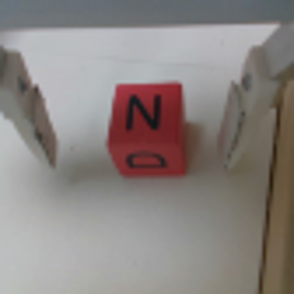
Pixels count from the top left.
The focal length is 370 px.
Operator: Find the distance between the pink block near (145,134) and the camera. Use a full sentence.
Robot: In this image, the depth of the pink block near (145,134) is roughly 166 mm.
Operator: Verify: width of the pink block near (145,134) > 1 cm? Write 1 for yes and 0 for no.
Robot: 1
